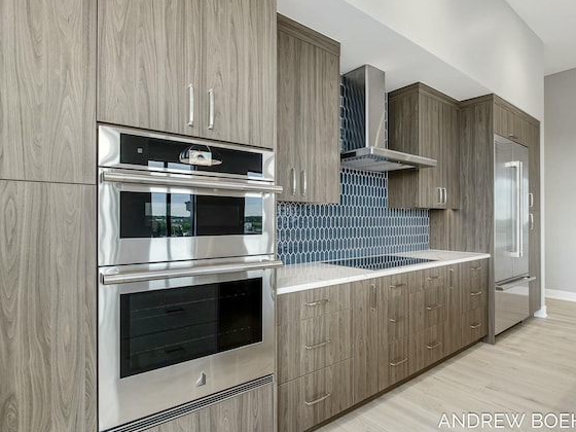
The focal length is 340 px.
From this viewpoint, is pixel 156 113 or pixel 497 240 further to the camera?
pixel 497 240

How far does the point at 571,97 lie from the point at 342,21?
503cm

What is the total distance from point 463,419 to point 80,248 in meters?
2.41

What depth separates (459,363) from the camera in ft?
9.89

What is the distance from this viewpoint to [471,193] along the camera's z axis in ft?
12.0

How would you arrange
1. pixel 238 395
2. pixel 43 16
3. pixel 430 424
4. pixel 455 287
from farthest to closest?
pixel 455 287, pixel 430 424, pixel 238 395, pixel 43 16

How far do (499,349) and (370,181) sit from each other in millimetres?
2096

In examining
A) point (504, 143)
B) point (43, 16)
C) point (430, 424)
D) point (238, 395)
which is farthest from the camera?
point (504, 143)

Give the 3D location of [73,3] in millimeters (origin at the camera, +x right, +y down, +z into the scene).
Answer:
(-722, -715, 1120)

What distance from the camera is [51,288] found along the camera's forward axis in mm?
1093

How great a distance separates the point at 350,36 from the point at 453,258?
2.12m

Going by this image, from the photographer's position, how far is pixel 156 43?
1.30m

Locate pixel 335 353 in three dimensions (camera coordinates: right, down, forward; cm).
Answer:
(29, 83, 205)

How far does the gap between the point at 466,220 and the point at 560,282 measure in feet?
9.93

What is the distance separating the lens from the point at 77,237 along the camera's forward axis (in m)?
1.14

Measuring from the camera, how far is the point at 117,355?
3.97 feet

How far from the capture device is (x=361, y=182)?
3.12 metres

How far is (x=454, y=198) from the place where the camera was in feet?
12.2

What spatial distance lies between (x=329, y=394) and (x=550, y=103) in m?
5.90

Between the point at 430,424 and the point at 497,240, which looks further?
the point at 497,240

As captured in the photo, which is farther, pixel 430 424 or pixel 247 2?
pixel 430 424

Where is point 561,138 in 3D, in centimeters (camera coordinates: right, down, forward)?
(421, -120, 530)

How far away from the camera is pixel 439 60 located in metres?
2.70
